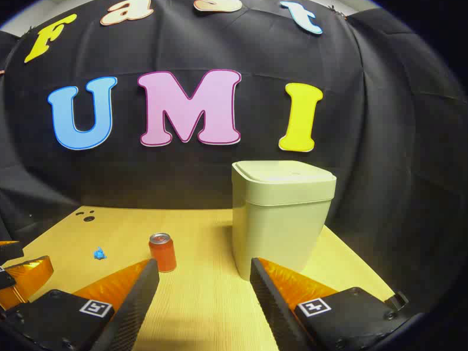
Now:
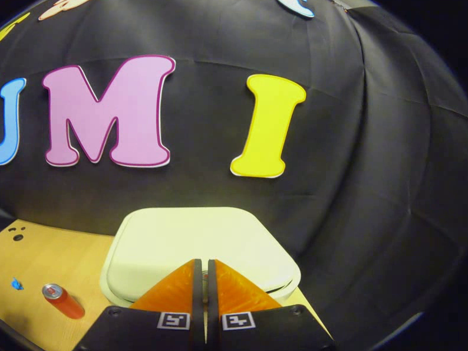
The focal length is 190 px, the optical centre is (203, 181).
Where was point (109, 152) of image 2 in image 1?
[197, 134]
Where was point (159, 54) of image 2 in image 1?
[230, 69]
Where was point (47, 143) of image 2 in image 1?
[142, 128]
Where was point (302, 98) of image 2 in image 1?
[320, 97]
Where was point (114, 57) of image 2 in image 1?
[197, 68]
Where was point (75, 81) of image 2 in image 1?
[169, 83]
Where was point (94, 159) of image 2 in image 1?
[184, 139]
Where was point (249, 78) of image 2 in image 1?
[286, 85]
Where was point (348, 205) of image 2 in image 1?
[362, 172]
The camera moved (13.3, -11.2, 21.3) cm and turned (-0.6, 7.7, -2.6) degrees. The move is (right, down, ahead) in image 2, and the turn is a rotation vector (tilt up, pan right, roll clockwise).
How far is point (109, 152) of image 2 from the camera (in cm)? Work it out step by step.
Same point in image 1: (197, 134)
Lens distortion: too large to triangulate
Depth by eye ≈ 42.3 cm
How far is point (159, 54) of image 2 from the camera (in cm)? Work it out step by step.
Same point in image 1: (230, 69)
Lens distortion: too large to triangulate
Depth by eye ≈ 32.1 cm
